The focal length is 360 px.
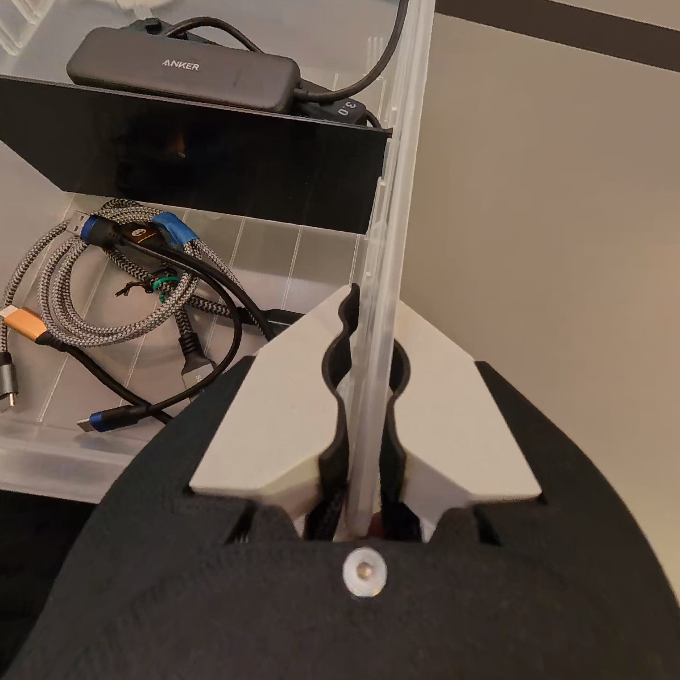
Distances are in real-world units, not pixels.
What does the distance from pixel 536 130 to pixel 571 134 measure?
25mm

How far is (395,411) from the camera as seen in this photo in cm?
8.0

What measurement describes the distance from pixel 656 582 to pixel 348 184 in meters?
0.17

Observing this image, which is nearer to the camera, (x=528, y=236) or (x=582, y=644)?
(x=582, y=644)

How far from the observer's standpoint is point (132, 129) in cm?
15.9

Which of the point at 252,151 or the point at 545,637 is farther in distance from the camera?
the point at 252,151

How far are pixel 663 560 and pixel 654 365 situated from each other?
96mm

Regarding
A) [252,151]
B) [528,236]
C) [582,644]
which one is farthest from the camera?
[528,236]

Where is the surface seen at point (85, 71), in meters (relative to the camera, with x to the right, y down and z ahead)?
(-0.122, -0.131, 0.179)

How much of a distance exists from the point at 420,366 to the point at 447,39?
0.968 ft

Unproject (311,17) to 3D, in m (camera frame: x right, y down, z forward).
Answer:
(-0.020, -0.247, 0.267)

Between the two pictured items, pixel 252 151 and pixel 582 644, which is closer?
pixel 582 644

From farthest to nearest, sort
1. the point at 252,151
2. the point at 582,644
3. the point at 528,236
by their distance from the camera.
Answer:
the point at 528,236 → the point at 252,151 → the point at 582,644

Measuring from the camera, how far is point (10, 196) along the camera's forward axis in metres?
0.23

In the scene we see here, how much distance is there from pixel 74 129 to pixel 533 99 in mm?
280

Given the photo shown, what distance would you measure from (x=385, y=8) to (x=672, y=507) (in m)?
0.38

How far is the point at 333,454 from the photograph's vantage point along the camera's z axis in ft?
0.24

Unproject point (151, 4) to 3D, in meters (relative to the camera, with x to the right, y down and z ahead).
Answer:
(-0.137, -0.248, 0.266)

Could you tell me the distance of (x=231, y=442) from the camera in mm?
75

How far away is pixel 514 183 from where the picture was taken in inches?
8.75

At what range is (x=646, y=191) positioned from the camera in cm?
21.8

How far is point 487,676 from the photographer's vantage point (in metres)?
0.04

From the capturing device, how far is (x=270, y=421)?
0.259 feet
